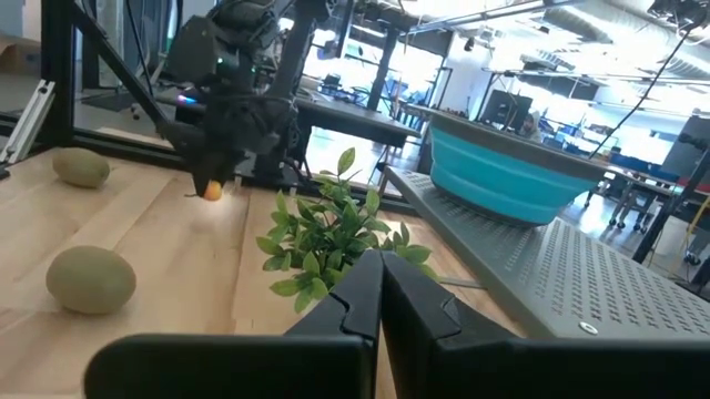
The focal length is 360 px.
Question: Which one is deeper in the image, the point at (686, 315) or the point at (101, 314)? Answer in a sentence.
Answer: Comparing how far the point at (101, 314) and the point at (686, 315) are from the camera, the farther is the point at (101, 314).

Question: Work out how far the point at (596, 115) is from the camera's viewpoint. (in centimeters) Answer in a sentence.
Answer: The camera sees the point at (596, 115) at a depth of 436.0 cm.

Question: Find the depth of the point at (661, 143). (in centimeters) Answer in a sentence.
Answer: Measured from the camera, the point at (661, 143) is 400.5 cm away.

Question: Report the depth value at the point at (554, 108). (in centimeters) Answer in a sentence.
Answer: From the viewpoint of this photo, the point at (554, 108) is 444.5 cm away.

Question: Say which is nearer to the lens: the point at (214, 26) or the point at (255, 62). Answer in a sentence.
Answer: In this photo, of the point at (214, 26) and the point at (255, 62), the one closer to the camera is the point at (214, 26).

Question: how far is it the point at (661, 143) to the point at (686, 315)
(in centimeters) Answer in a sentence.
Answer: The actual distance between the point at (661, 143) and the point at (686, 315) is close to 500.8 cm.

